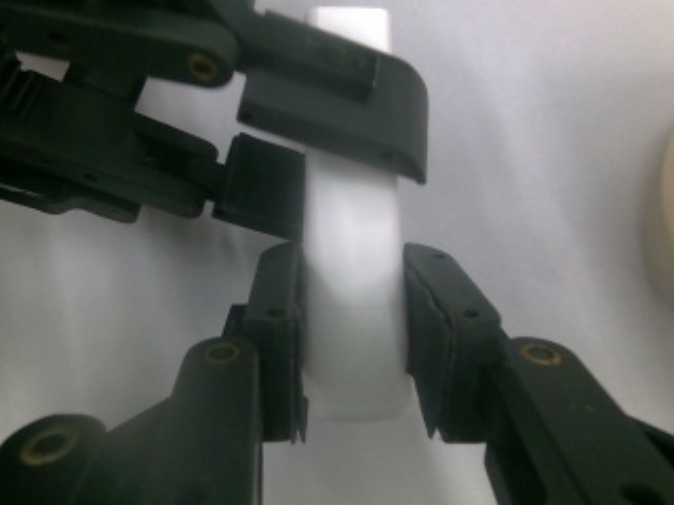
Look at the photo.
distance the surface at (348, 480) and the surface at (647, 409)
87 mm

What depth would a depth sensor at the camera report for the white bar seen at (346, 295)?
87 mm

How far from the camera would you say the surface at (26, 129) is?
103 mm

Which one is less deep in the scene, the surface at (348, 480) or the surface at (298, 379)?
the surface at (298, 379)

Work out how far the surface at (592, 388) is from the camera's viewpoint.
63 mm

Say the depth of the surface at (647, 409).
133 mm

i need the depth for the surface at (350, 110)
71 mm

Based on this photo, what's the distance between the white bar seen at (346, 295) and the surface at (350, 110)?
34 mm

